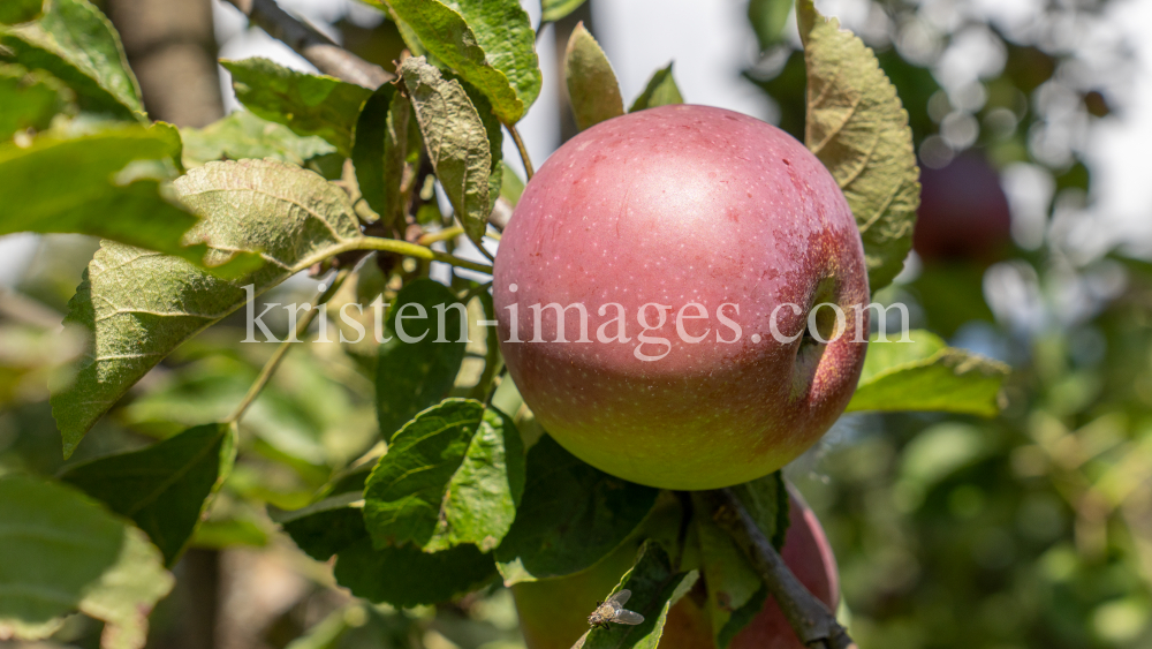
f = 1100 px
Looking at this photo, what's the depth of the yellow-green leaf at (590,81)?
23.1 cm
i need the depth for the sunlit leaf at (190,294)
19.9 cm
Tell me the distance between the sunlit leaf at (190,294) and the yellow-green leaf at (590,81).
9.1 cm
